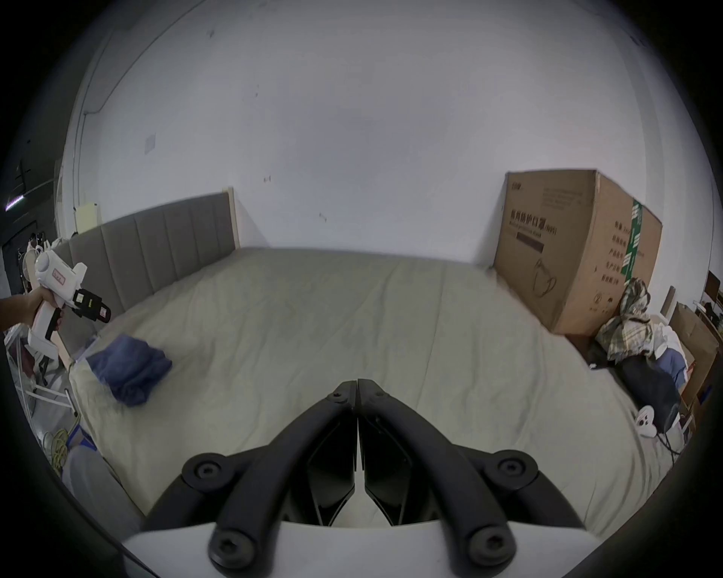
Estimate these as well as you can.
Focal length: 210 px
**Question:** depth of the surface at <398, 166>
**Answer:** Roughly 35.3 in

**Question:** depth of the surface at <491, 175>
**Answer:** Roughly 32.3 in

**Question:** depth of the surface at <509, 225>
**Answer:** Roughly 32.5 in

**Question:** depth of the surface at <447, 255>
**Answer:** Roughly 40.9 in

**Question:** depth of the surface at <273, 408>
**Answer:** Roughly 11.9 in

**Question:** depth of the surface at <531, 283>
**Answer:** Roughly 24.9 in

